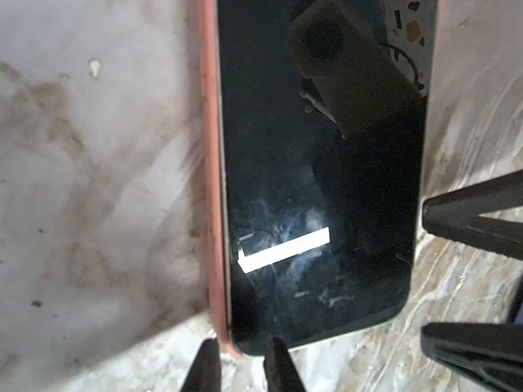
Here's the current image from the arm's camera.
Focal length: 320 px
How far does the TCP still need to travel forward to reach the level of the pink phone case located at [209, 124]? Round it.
0.03 metres

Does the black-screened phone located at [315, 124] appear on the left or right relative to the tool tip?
Right

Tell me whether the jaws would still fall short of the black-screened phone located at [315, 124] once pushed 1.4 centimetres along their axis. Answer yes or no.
Yes

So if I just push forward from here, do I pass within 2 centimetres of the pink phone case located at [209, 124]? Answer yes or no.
No

